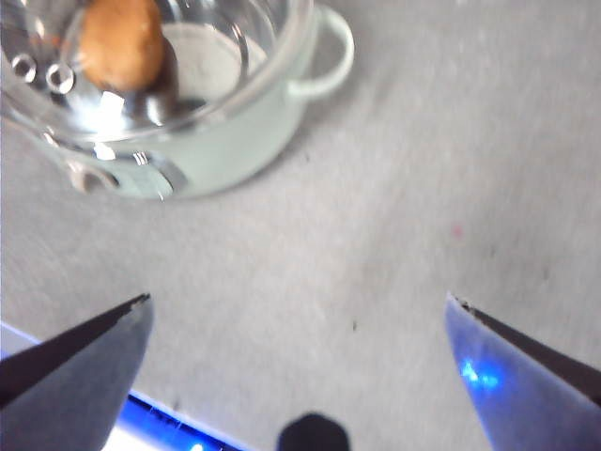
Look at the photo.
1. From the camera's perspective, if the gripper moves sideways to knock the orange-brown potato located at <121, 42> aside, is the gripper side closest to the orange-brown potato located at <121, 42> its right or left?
Left
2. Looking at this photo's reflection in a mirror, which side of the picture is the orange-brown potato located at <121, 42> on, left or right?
Right
